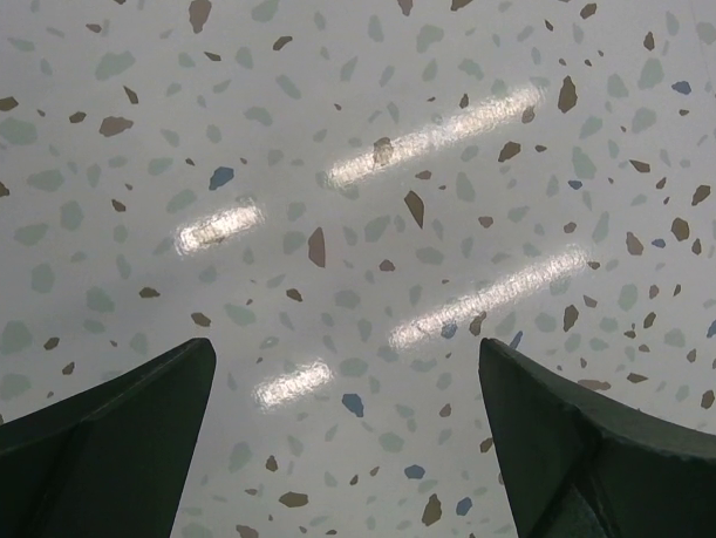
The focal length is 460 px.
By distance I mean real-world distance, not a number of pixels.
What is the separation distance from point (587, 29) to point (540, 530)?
0.34 metres

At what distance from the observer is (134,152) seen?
0.974 ft

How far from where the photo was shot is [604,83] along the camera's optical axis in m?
0.32

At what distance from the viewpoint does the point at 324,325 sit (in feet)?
1.06

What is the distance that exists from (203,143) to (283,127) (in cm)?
5.3

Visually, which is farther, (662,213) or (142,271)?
(662,213)

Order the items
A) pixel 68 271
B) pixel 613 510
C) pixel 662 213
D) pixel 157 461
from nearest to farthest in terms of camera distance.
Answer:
pixel 613 510 < pixel 157 461 < pixel 68 271 < pixel 662 213

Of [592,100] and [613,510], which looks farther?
[592,100]

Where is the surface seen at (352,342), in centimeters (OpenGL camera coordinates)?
(-0.4, -5.3, -32.8)

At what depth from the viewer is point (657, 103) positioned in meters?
0.33

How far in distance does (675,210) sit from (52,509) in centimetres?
40.7

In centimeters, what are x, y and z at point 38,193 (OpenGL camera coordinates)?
(-20.4, 4.8, -29.4)

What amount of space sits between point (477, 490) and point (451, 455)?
1.50 inches

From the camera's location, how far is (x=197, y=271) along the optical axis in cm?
31.0

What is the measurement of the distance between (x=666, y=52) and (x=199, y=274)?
37.1cm

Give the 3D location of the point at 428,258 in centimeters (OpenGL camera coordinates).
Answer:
(5.0, 0.7, -32.6)

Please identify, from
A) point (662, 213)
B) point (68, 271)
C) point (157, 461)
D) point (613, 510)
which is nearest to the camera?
point (613, 510)

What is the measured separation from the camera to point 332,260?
0.32 meters

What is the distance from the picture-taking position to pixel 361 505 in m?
0.34

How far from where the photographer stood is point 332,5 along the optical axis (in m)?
0.30

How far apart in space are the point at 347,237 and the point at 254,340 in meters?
0.10

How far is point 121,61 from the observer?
0.949 ft

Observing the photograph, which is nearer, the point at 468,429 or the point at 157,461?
the point at 157,461
